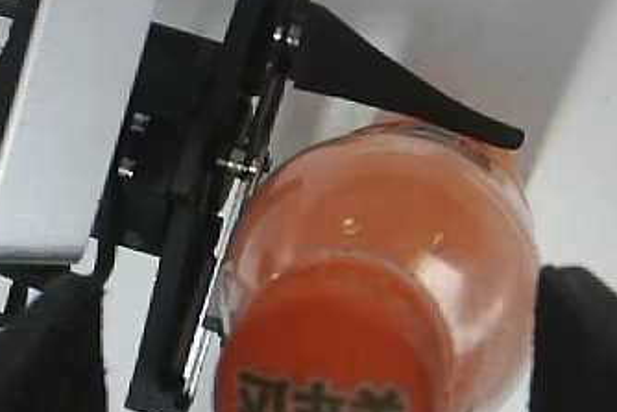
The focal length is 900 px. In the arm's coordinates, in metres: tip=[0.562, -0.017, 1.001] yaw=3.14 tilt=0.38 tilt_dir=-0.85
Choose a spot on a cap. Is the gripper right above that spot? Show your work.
Cap: at (327, 379)
Spot straight below the gripper: (320, 343)
Offset right in the image ≈ 0.004 m
Offset up in the image ≈ -0.001 m
Image right, in the arm's axes = (cos(yaw), sin(yaw)) = (cos(3.14), sin(3.14)) = (-1.000, 0.002)
Image up, in the arm's axes = (-sin(yaw), cos(yaw)) = (-0.002, -1.000)
Move = offset right × image right + offset up × image up = 0.004 × (-1.000, 0.002) + (-0.001) × (-0.002, -1.000) = (-0.004, 0.001) m
Target = tip + move = (0.562, -0.017) + (-0.004, 0.001) = (0.558, -0.016) m
Distance to move = √((-0.004)² + 0.001²) = 0.004 m
Lined up (within 0.02 m)? 0.004 < 0.02, so yes
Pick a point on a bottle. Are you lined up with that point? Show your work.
Bottle: at (381, 268)
Spot straight below the gripper: (320, 343)
Offset right in the image ≈ 0.008 m
Offset up in the image ≈ 0.010 m
Image right, in the arm's axes = (cos(yaw), sin(yaw)) = (cos(3.14), sin(3.14)) = (-1.000, 0.002)
Image up, in the arm's axes = (-sin(yaw), cos(yaw)) = (-0.002, -1.000)
Move = offset right × image right + offset up × image up = 0.008 × (-1.000, 0.002) + 0.010 × (-0.002, -1.000) = (-0.008, -0.010) m
Target = tip + move = (0.562, -0.017) + (-0.008, -0.010) = (0.554, -0.027) m
Distance to move = √((-0.008)² + (-0.010)²) = 0.013 m
Lined up (within 0.02 m)? 0.013 < 0.02, so yes
